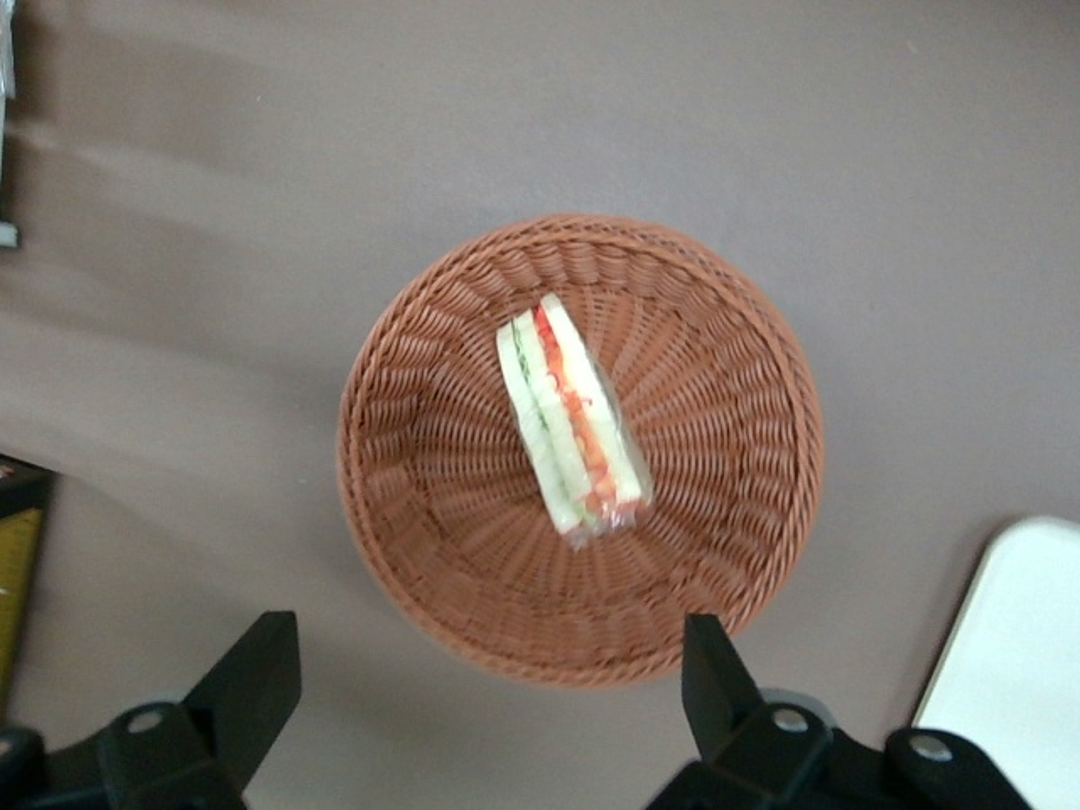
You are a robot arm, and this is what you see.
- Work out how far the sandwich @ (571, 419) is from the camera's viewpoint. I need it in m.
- 0.346 m, roughly.
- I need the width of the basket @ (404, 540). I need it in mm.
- I'd put it at 289 mm.
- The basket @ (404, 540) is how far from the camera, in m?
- I'd estimate 0.429 m.
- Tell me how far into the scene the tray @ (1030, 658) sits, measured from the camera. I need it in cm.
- About 46.1 cm.
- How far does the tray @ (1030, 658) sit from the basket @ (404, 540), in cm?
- About 44.6 cm apart.
